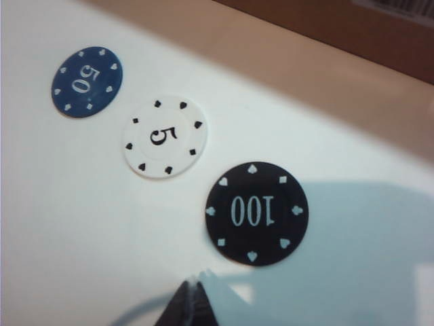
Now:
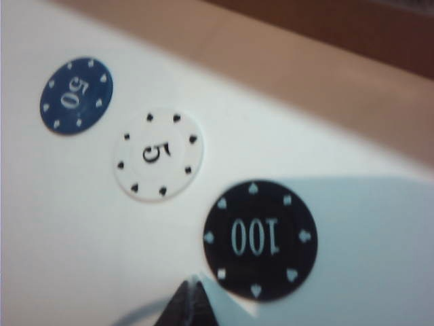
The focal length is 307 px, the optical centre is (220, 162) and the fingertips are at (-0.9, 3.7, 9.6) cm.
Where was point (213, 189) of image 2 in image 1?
[216, 170]
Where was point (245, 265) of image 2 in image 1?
[243, 234]
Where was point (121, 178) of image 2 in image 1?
[129, 158]
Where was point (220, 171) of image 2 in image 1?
[222, 153]
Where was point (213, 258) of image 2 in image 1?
[214, 229]
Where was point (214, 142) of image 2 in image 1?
[218, 128]
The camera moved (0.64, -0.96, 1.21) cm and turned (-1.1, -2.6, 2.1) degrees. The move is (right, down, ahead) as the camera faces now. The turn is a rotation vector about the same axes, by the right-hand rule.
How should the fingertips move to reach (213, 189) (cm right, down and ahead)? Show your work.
In image 1: (216, 170)
Lens distortion: small
Without the rotation = (216, 170) rotated by (1.1, 2.6, -2.1) degrees = (230, 164)
Disparity in y = 164 − 189 = -25 px
Pixels from centre = 164 − 162 = 2 px
Depth = (focal length × move down − pixels from centre × move ahead) ÷ disparity = (307 × (-0.96) − 2 × 1.21) ÷ (-25) = (-294.72 − 2.42) ÷ (-25) = -297.14 ÷ (-25) = 11.9 cm
Right of the camera = (x − centre x) × depth ÷ focal length = (213 − 220) × 11.9 ÷ 307 = -0.3 cm
Down from the camera = (y − centre y) × depth ÷ focal length = (189 − 162) × 11.9 ÷ 307 = 1.0 cm
From the fingertips = (right, down, depth) − fingertips = (-0.3, 1.0, 11.9) − (-0.9, 3.7, 9.6) = (0.6, -2.7, 2.3) cm
If I closed now, would that point be between the fingertips? no
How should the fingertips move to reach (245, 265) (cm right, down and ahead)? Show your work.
In image 1: (243, 234)
Lens distortion: small
Without the rotation = (243, 234) rotated by (1.1, 2.6, -2.1) degrees = (259, 227)
Disparity in y = 227 − 265 = -38 px
Pixels from centre = 227 − 162 = 65 px
Depth = (focal length × move down − pixels from centre × move ahead) ÷ disparity = (307 × (-0.96) − 65 × 1.21) ÷ (-38) = (-294.72 − 78.65) ÷ (-38) = -373.37 ÷ (-38) = 9.8 cm
Right of the camera = (x − centre x) × depth ÷ focal length = (245 − 220) × 9.8 ÷ 307 = 0.8 cm
Down from the camera = (y − centre y) × depth ÷ focal length = (265 − 162) × 9.8 ÷ 307 = 3.3 cm
From the fingertips = (right, down, depth) − fingertips = (0.8, 3.3, 9.8) − (-0.9, 3.7, 9.6) = (1.7, -0.4, 0.2) cm
If I closed now, would that point be between the fingertips? yes
